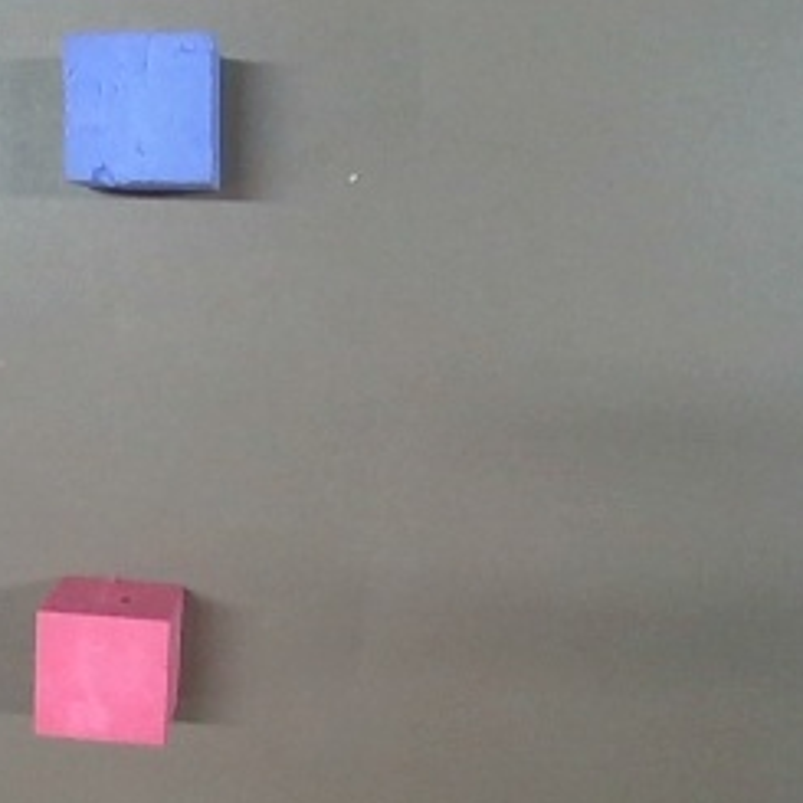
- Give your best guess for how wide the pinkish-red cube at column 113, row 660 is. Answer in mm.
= 66
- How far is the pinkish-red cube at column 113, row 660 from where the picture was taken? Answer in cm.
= 56.7
